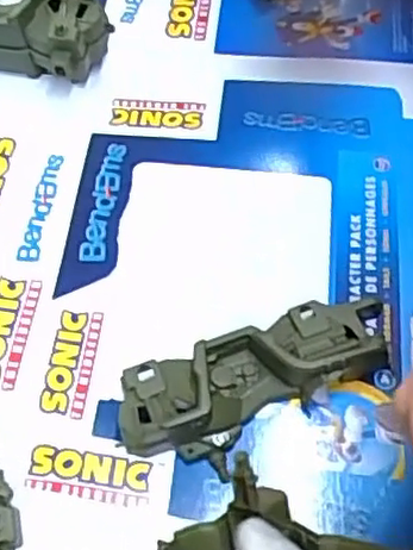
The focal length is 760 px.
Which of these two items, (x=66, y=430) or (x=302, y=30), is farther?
(x=302, y=30)

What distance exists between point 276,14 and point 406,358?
0.333 m

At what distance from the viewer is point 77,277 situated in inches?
21.56

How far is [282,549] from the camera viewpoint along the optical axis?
290 mm

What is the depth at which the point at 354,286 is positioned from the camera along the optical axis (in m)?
0.549

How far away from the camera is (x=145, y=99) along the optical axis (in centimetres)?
62.6

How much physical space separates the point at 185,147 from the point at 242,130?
4.9 centimetres

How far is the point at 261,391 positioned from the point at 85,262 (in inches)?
6.26

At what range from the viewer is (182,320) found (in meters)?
0.534

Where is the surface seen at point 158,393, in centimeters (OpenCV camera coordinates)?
(-3.0, 7.4, 48.1)

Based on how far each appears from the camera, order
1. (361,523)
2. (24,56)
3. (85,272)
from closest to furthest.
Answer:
(361,523) < (85,272) < (24,56)

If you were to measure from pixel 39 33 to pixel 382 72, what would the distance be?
0.286 metres

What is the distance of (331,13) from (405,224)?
0.221 metres

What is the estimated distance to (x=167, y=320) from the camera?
1.748ft

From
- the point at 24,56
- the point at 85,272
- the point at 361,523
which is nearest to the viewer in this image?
the point at 361,523

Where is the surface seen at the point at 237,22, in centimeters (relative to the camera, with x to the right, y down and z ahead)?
(2.8, -22.8, 67.4)

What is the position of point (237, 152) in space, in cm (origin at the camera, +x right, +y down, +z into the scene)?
(2.4, -9.7, 59.9)

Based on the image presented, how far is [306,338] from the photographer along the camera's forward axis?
50.2 centimetres

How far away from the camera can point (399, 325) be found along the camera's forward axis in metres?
0.530

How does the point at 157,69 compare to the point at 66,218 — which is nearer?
the point at 66,218

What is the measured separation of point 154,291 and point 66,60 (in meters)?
0.199

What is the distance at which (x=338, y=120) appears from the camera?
2.013ft
